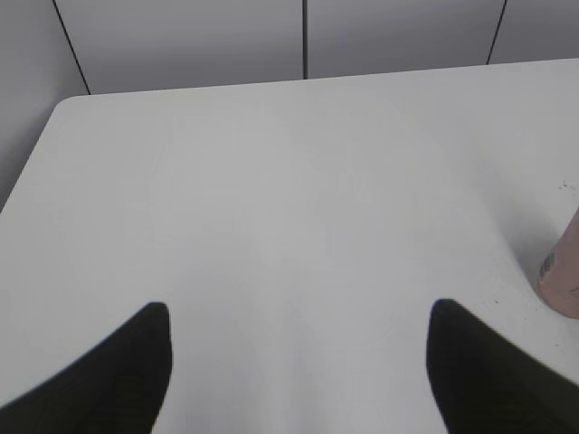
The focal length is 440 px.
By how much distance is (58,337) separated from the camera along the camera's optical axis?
1.188 ft

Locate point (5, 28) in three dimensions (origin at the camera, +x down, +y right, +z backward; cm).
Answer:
(-20.4, -33.2, -52.6)

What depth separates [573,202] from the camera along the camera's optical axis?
1.518 ft

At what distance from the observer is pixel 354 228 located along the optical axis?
444 millimetres

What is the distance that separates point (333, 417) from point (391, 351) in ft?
0.23

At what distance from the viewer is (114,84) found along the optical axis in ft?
2.36

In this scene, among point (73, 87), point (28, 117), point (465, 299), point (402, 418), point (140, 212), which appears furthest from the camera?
point (73, 87)

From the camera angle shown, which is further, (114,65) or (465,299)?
(114,65)

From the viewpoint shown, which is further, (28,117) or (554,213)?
(28,117)

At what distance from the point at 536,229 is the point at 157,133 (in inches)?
17.38

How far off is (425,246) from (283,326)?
159 millimetres

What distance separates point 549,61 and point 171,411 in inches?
27.09

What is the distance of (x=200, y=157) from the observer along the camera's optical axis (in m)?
0.53

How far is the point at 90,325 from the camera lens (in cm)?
37.0

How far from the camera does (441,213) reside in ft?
1.50

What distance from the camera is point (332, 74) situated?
0.75m

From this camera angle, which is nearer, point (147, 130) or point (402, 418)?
point (402, 418)

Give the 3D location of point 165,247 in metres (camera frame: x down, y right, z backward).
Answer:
(0.043, -0.120, -0.430)

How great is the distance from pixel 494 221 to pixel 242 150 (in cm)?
28.9

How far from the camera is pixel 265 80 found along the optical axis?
2.424 feet

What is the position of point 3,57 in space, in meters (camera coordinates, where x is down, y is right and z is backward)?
(-0.169, -0.332, -0.521)

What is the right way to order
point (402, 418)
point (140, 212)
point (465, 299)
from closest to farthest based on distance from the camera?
1. point (402, 418)
2. point (465, 299)
3. point (140, 212)

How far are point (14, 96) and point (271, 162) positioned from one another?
1.057ft
